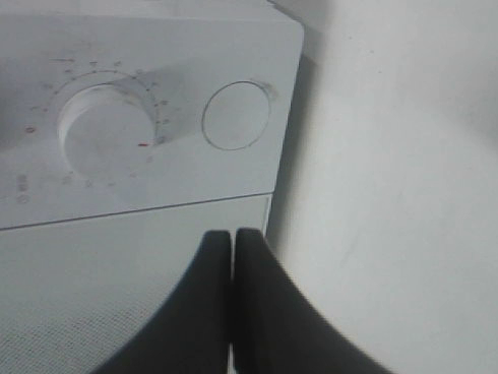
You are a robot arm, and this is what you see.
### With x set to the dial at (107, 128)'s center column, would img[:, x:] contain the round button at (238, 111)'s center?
yes

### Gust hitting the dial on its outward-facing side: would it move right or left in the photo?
right

